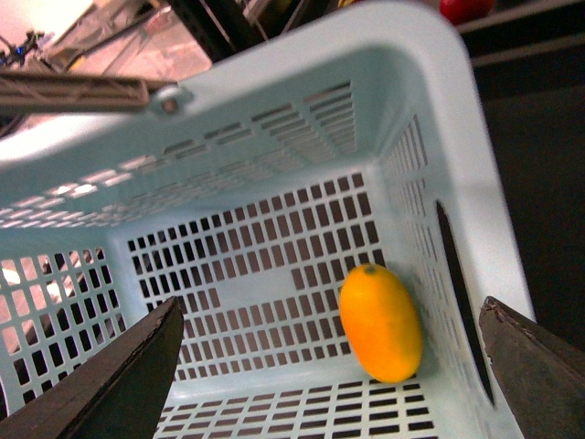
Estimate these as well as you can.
Between the surface at (166,352) and the mango at (379,320), the lens is nearest to the surface at (166,352).
From the lens, the surface at (141,410) is about 7.8 centimetres away.
The z-distance from the camera to the surface at (369,240) is 35.9 centimetres.
